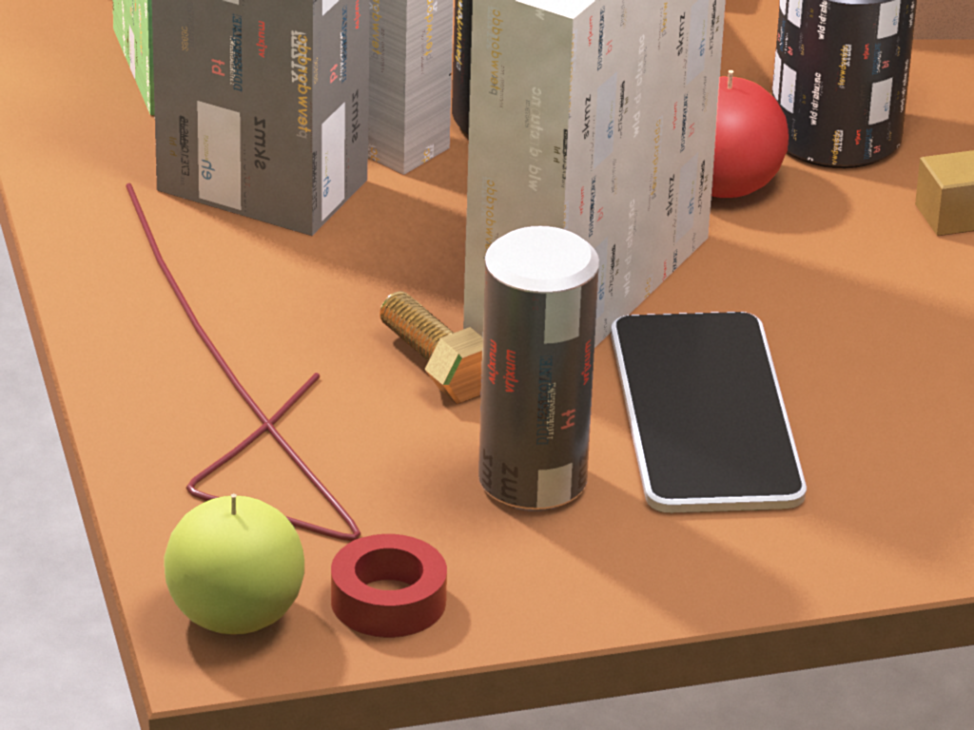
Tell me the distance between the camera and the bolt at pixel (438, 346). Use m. I'd say 1.90 m.
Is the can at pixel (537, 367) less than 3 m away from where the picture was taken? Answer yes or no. yes
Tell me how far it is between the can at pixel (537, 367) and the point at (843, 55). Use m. I'd say 0.36 m.
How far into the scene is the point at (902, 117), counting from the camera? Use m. It's 2.11 m away.
